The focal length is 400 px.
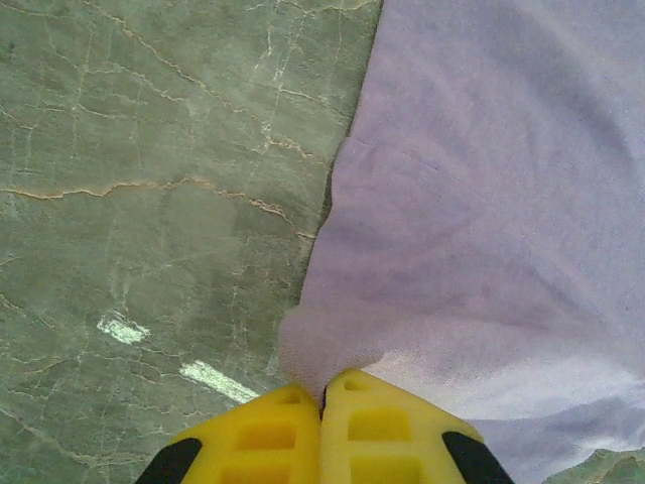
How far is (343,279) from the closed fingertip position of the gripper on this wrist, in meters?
0.075

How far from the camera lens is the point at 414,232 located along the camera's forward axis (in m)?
0.168

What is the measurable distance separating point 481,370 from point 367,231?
6.9cm

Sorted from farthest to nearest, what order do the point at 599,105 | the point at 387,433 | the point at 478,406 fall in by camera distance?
the point at 599,105 > the point at 478,406 > the point at 387,433

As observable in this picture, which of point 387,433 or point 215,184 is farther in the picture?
point 215,184

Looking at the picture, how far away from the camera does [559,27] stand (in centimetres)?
17.5

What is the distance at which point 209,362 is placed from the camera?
6.51 inches

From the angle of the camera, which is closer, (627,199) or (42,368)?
(42,368)

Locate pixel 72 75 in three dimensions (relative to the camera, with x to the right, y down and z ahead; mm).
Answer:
(-95, -65, 152)

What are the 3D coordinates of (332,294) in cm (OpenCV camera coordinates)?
(0.6, 2.1, 16.4)

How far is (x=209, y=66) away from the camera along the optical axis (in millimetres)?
158

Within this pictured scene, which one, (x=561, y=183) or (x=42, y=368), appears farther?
(x=561, y=183)

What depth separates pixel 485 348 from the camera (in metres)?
0.149

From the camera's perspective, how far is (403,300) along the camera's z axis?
6.54 inches

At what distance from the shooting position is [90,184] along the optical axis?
0.509ft

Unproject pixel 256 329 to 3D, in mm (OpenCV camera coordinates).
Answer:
(-26, 36, 167)

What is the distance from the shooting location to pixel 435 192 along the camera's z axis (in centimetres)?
16.8

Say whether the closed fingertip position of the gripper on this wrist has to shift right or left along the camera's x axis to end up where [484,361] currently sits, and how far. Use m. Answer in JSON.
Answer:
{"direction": "right", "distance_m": 0.061}

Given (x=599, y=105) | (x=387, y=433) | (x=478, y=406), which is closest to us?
(x=387, y=433)

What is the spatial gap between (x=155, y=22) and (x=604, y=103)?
196mm

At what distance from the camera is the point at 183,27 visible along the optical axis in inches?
6.14

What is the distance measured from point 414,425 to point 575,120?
0.173 meters

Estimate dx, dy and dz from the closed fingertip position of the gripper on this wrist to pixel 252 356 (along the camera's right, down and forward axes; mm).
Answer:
(-29, 13, 74)

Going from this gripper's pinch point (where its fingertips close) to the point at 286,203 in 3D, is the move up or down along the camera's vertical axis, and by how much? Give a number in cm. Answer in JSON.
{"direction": "up", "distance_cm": 5.1}

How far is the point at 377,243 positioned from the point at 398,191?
0.077ft

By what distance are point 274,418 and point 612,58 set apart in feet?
0.693

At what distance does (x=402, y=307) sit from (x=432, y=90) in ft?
0.305
